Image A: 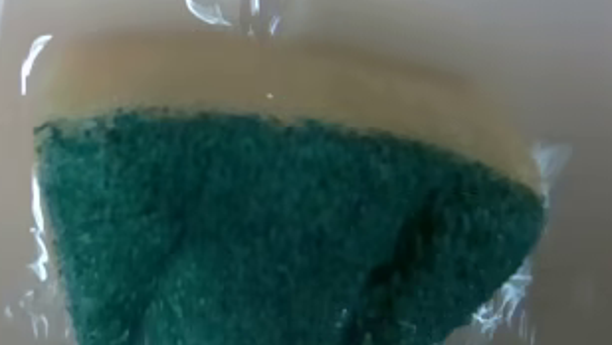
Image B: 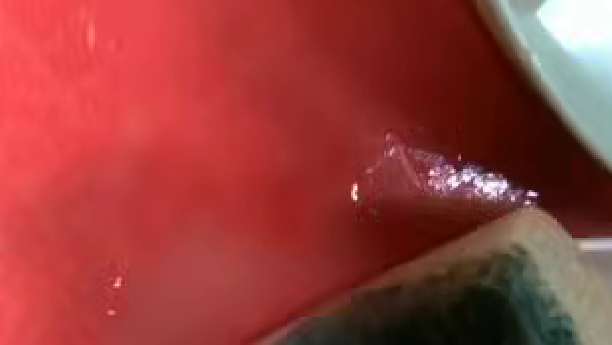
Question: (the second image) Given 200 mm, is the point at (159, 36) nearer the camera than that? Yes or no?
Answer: Yes.

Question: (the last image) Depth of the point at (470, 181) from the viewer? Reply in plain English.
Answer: I'd estimate 113 mm.

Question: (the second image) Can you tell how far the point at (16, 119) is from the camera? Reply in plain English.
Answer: Around 87 mm.

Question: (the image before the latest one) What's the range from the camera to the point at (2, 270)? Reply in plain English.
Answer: Around 88 mm.

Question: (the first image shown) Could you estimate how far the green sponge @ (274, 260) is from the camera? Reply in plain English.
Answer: Estimated at 85 mm.

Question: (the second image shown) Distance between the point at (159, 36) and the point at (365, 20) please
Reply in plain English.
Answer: I'd say 32 mm.

